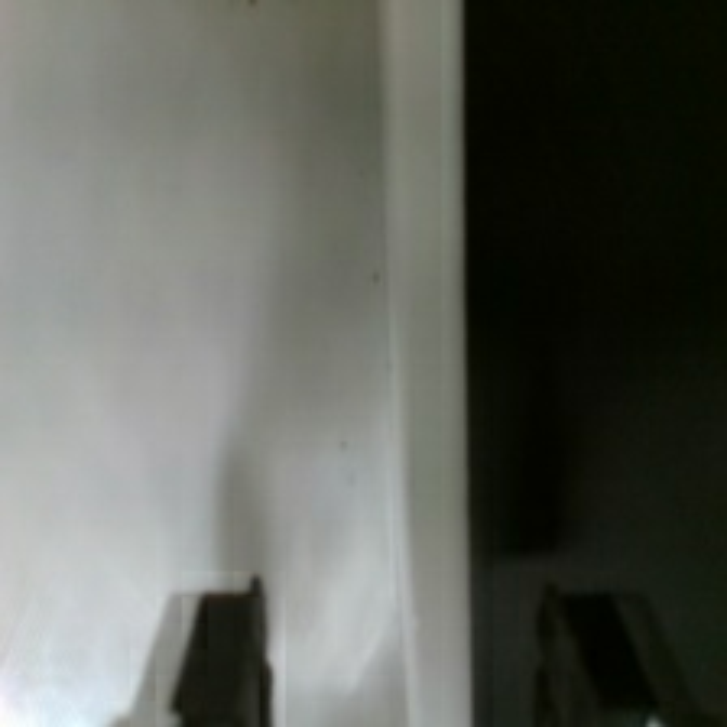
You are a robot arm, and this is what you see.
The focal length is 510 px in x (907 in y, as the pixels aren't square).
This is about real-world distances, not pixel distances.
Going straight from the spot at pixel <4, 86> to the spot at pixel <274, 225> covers 1.8 inches.
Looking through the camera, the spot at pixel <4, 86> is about 3.4 inches away.
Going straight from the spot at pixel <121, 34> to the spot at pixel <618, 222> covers 3.5 inches.
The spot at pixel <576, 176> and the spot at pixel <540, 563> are 1.7 inches apart.
